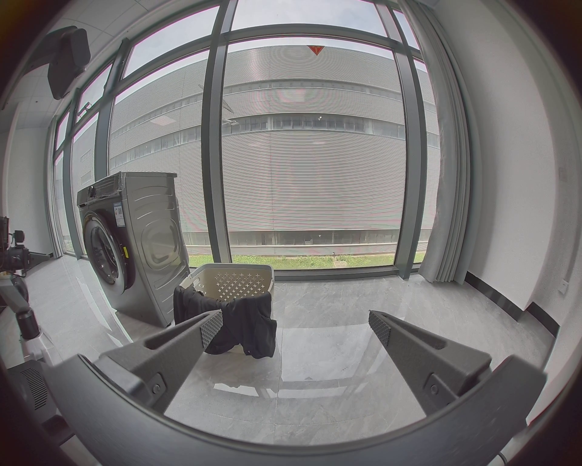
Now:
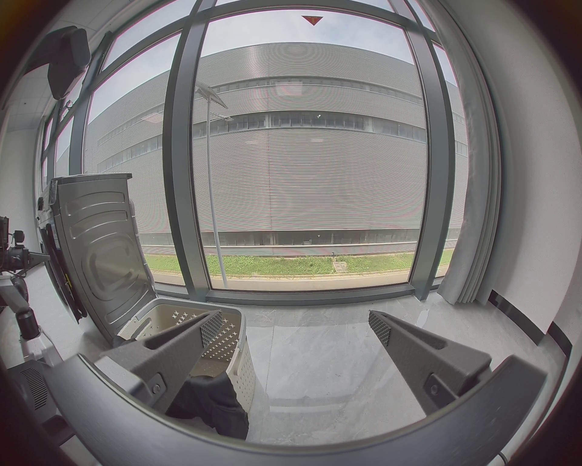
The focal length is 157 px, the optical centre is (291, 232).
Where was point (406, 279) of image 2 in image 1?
[391, 263]
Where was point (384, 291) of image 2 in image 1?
[372, 271]
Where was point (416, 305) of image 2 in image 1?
[400, 283]
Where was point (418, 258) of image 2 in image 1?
[400, 245]
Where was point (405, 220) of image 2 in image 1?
[387, 213]
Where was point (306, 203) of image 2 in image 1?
[309, 200]
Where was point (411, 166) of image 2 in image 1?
[391, 171]
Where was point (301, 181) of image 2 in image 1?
[306, 184]
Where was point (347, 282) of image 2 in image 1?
[342, 263]
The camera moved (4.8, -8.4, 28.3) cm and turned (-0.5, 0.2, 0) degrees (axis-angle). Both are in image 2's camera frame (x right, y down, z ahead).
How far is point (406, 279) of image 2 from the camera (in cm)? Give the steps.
Same point in image 1: (391, 263)
Lens distortion: too large to triangulate
Estimated depth ≈ 97.6 cm
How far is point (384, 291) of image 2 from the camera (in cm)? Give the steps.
Same point in image 1: (372, 271)
Lens distortion: too large to triangulate
Estimated depth ≈ 92.6 cm
